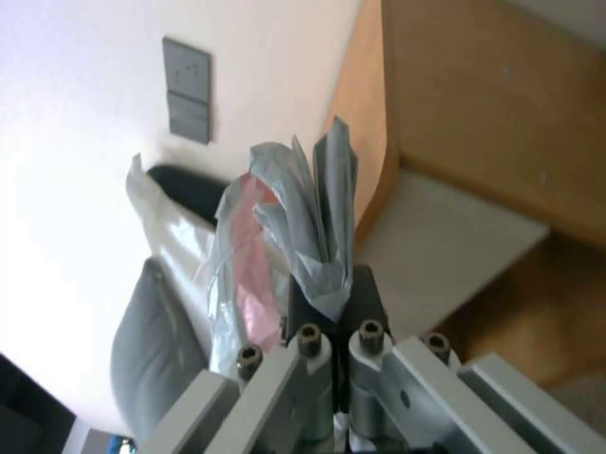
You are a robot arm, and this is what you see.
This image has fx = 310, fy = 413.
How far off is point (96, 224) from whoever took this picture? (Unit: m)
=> 0.952 m.
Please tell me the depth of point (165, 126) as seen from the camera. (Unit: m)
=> 0.698 m.
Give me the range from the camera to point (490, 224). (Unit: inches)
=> 11.1 in.
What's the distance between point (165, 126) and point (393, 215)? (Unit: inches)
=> 23.6 in.
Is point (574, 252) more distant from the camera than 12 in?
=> Yes.
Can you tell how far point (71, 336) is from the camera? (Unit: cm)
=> 160.3 cm.
